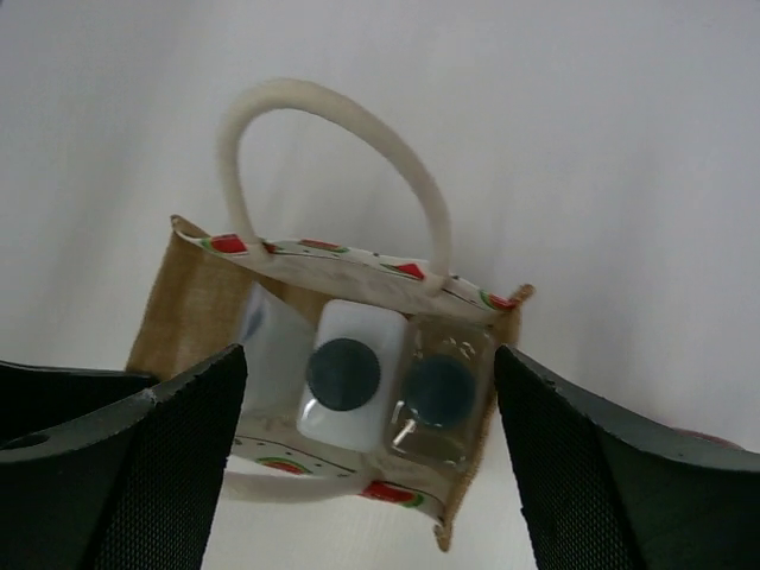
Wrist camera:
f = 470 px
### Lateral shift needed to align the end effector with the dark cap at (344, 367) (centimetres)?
Left by 1.3 centimetres

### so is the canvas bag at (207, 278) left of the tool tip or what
Yes

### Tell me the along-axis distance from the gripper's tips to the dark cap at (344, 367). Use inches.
1.4 inches

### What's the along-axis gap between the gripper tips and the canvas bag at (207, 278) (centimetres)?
12.7 centimetres

